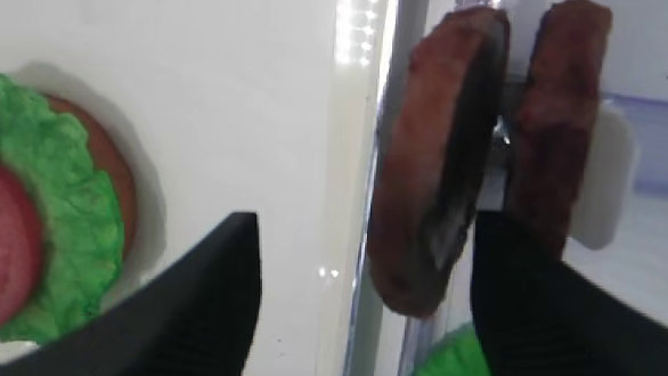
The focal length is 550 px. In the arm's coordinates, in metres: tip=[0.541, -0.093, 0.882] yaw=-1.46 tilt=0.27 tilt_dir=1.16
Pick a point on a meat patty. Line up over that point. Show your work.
Meat patty: at (440, 164)
Spot straight below the gripper: (369, 242)
Offset right in the image ≈ 0.015 m
Offset up in the image ≈ 0.019 m
Image right, in the arm's axes = (cos(yaw), sin(yaw)) = (cos(-1.46), sin(-1.46)) = (0.111, -0.994)
Image up, in the arm's axes = (-sin(yaw), cos(yaw)) = (0.994, 0.111)
Move = offset right × image right + offset up × image up = 0.015 × (0.111, -0.994) + 0.019 × (0.994, 0.111) = (0.021, -0.013) m
Target = tip + move = (0.541, -0.093) + (0.021, -0.013) = (0.562, -0.106) m
Distance to move = √(0.021² + (-0.013)²) = 0.025 m
Lined up before the move (within 0.02 m)? 0.025 ≥ 0.02, so no
